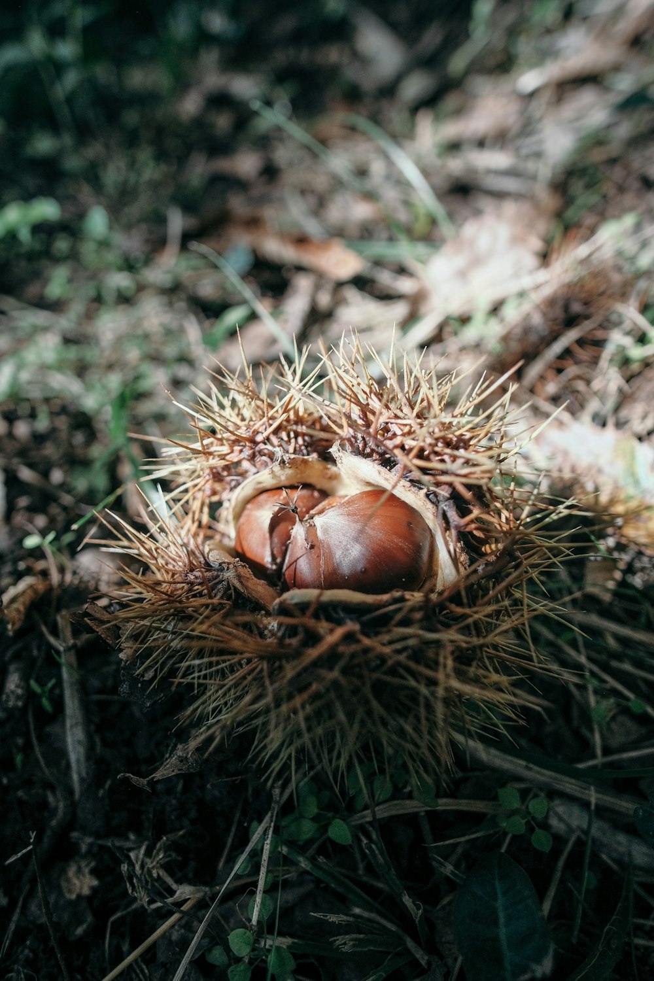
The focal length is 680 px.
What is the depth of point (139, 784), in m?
0.128
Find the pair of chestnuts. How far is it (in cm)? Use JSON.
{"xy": [334, 539], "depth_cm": 11.8}
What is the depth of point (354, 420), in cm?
12.3
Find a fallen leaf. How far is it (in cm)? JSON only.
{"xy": [299, 249], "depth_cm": 21.8}
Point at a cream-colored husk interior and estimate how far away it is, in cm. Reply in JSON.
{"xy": [350, 484], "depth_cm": 13.4}
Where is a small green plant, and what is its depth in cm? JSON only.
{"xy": [524, 816], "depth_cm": 12.7}
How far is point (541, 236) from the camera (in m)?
0.201
